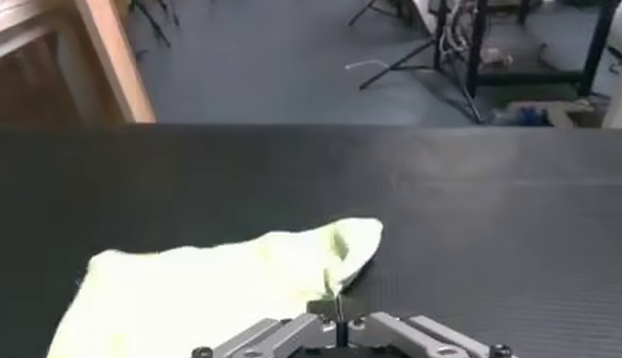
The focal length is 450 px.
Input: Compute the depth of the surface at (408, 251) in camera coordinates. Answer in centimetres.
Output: 25.1cm or so.
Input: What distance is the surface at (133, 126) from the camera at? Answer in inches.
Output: I'd estimate 15.5in.
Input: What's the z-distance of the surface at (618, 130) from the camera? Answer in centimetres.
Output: 32.7cm from the camera.
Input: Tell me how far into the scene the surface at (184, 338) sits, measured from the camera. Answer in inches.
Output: 9.4in from the camera.
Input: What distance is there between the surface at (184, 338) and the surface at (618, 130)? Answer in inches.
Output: I'd say 12.9in.
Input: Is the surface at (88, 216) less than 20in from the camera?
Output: Yes
